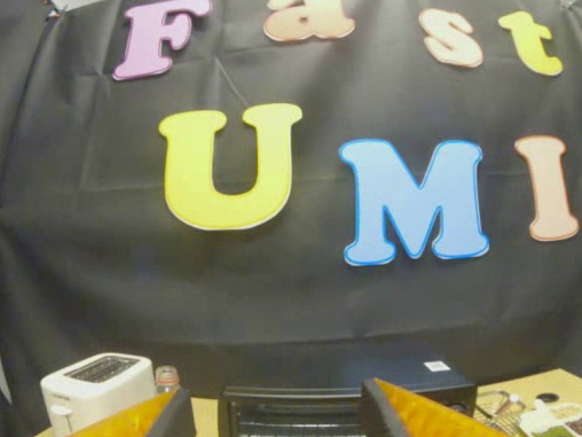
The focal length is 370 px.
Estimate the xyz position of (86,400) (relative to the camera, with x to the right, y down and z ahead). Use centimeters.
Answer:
(-29.7, 30.6, 41.6)

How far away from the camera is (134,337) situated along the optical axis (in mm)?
775

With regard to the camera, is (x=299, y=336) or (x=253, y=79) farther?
(x=253, y=79)

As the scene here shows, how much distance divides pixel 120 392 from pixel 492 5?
160.2 cm

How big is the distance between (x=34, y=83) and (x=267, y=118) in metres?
0.78

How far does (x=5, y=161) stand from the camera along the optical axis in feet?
2.70

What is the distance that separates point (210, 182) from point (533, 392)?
0.98m

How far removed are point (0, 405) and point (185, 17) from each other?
1.41m

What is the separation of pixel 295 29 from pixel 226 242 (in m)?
0.70

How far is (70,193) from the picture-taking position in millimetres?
823

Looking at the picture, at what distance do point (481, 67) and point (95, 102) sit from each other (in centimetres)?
112.4

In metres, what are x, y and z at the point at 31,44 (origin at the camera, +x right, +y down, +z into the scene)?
(-0.872, -0.697, 0.884)

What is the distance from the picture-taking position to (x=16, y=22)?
0.81 metres

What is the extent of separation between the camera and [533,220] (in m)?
0.81

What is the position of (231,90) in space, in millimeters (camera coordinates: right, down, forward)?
(-148, -378, 886)

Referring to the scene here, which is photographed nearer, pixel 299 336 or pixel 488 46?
pixel 299 336

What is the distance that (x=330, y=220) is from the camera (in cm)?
81.5

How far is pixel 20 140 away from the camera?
84.2 centimetres

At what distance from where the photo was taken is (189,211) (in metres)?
0.81

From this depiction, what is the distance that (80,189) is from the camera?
0.83m

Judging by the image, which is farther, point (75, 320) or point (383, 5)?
point (383, 5)
